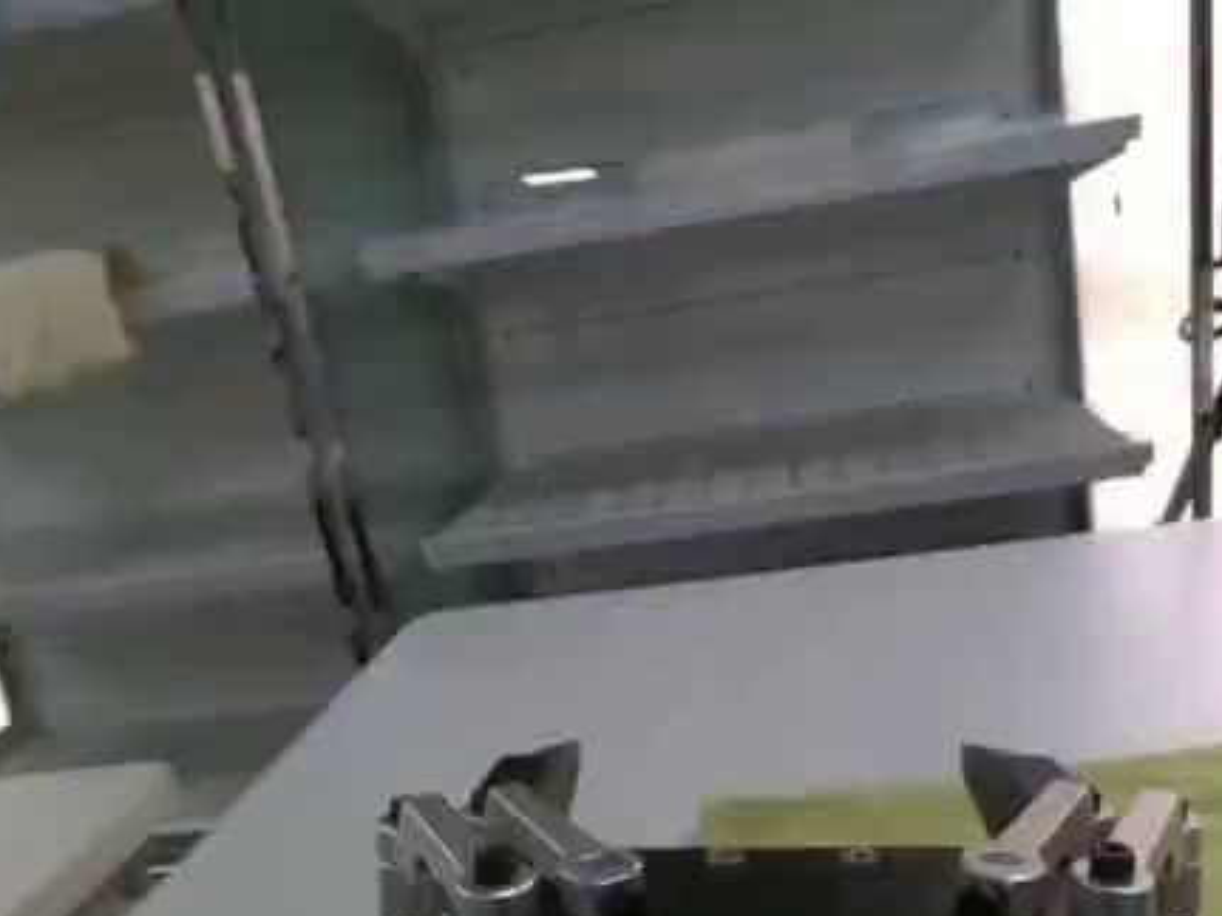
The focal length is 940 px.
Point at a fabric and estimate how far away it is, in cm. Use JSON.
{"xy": [43, 310], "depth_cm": 113.4}
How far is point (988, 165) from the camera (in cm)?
102.3
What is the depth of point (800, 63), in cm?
135.0
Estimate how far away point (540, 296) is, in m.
1.444
